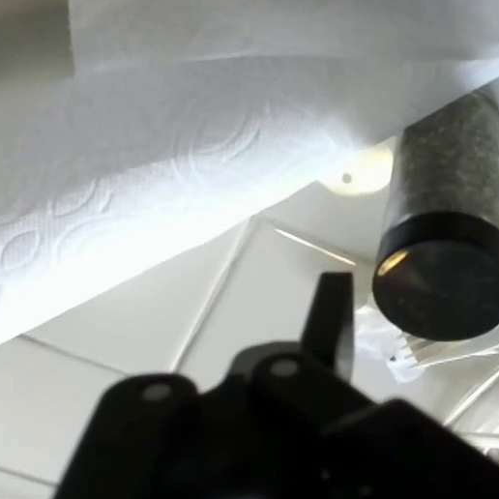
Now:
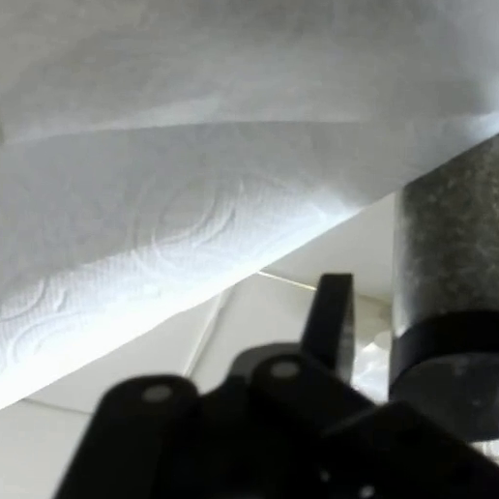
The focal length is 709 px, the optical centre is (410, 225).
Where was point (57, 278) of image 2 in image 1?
[106, 180]
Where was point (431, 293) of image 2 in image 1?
[415, 204]
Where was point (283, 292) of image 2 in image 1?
[290, 248]
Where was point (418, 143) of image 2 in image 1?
[415, 83]
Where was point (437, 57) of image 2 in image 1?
[438, 26]
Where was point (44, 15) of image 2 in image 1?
out of view
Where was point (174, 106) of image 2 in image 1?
[217, 56]
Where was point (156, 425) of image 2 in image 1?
on the gripper
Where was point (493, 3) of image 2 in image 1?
out of view
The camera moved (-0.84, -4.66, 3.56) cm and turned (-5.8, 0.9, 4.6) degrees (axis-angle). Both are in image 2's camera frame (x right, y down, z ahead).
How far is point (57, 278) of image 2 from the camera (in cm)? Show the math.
Same point in image 1: (106, 180)
Lens distortion: small
Corrected for the turn = (106, 180) rotated by (5.8, -0.9, -4.6) degrees = (84, 132)
Parallax in y = 132 - 278 = -146 px
Pixels from centre = 132 - 225 = -93 px
Depth = (focal length × move down - pixels from centre × move ahead) / parallax = (709 × (-4.66) - (-93) × 3.56) / (-146) = (-3303.94 - (-331.08)) / (-146) = -2972.86 / (-146) = 20.4 cm
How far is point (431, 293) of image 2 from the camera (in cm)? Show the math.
Same point in image 1: (415, 204)
Lens distortion: small
Corrected for the turn = (415, 204) rotated by (5.8, -0.9, -4.6) degrees = (399, 132)
Parallax in y = 132 - 293 = -161 px
Pixels from centre = 132 - 225 = -93 px
Depth = (focal length × move down - pixels from centre × move ahead) / parallax = (709 × (-4.66) - (-93) × 3.56) / (-161) = (-3303.94 - (-331.08)) / (-161) = -2972.86 / (-161) = 18.5 cm
